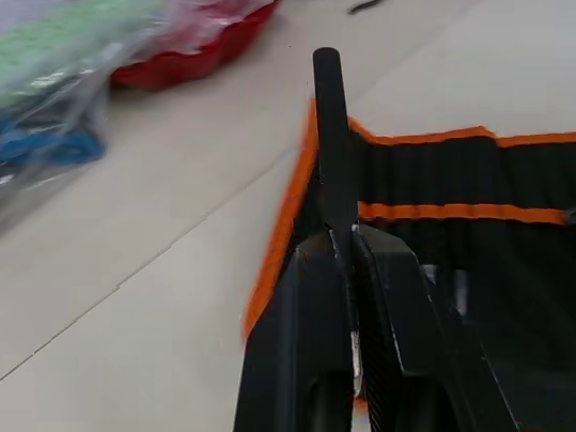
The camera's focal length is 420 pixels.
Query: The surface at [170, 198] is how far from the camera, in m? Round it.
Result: 0.31 metres
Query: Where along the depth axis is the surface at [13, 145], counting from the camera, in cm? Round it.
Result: 32 centimetres
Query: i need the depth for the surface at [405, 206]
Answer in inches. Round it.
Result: 10 inches
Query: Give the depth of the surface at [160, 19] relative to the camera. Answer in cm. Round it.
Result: 36 centimetres
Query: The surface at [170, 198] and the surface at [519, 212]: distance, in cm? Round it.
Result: 23 centimetres
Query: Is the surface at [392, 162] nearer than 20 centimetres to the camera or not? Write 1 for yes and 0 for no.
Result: 0
